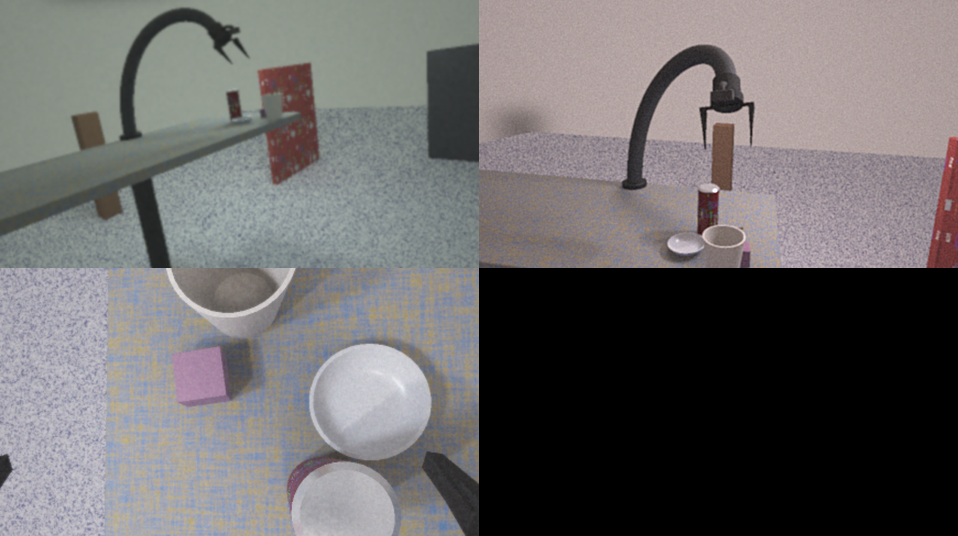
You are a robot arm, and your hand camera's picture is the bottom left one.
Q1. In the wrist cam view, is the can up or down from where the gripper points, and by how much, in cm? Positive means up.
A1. -8.1

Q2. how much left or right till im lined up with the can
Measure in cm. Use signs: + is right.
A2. +6.1

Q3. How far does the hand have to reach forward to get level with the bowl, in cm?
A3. 20.6

